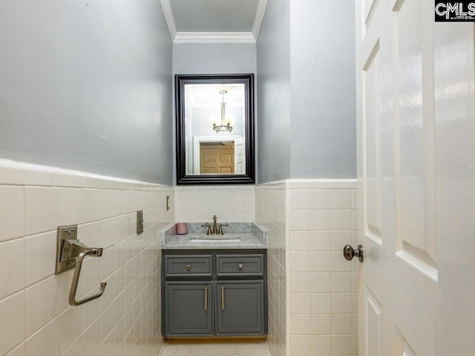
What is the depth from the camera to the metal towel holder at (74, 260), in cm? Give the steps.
Edges: (75, 225), (83, 304)
Actual size across the line of sight ≈ 20.7 cm
Size in pixels = √((83 − 75)² + (304 − 225)²) = 79 px
Focal length ≈ 280 px
Depth = focal length × actual size / size in pixels = 280 × 20.7 / 79 = 73.4 cm
